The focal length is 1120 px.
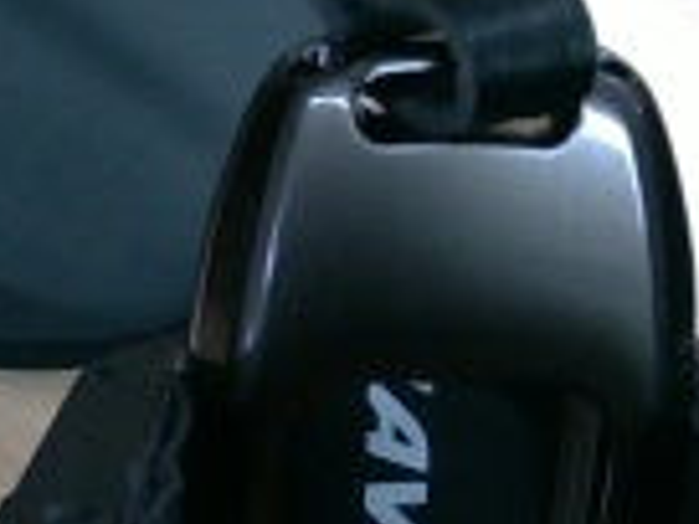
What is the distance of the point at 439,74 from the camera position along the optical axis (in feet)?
0.295

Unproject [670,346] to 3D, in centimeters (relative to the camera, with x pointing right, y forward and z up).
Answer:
(2.6, 9.2, -0.7)

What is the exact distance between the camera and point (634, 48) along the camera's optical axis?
27.3cm

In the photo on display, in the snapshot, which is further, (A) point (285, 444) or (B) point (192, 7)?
(B) point (192, 7)

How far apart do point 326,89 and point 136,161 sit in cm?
18.1

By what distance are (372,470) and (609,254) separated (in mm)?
26

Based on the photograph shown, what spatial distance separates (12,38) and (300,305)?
0.632 ft

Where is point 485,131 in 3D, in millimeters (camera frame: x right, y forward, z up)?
(11, 90, 10)

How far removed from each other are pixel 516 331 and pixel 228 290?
0.078 ft

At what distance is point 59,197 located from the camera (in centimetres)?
26.3

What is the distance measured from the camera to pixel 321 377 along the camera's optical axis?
91mm

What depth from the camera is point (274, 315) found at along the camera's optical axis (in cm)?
9.0

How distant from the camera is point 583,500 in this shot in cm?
9.3

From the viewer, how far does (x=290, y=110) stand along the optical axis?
90 mm

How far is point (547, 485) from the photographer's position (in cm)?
9.4

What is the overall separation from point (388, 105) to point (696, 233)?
20.4cm

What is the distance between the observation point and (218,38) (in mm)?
264

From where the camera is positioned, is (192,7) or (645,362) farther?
(192,7)

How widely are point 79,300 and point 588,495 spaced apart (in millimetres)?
192

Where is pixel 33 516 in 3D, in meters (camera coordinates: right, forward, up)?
(-0.021, 0.074, -0.017)
